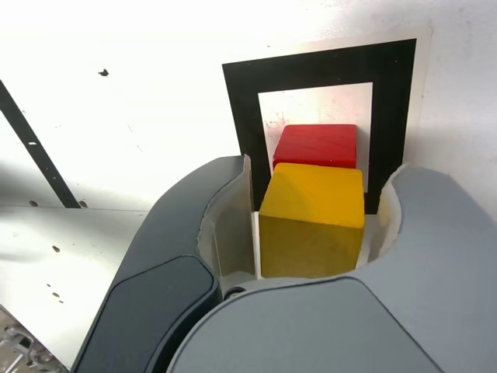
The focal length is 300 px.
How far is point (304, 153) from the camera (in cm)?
15.0
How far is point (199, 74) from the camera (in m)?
0.176
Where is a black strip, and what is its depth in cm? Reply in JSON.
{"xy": [14, 116], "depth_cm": 23.5}
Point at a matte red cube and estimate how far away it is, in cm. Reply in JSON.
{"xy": [307, 144], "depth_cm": 15.8}
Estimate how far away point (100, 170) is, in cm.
24.5
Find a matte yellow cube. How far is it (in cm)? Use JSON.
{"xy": [311, 214], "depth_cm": 11.7}
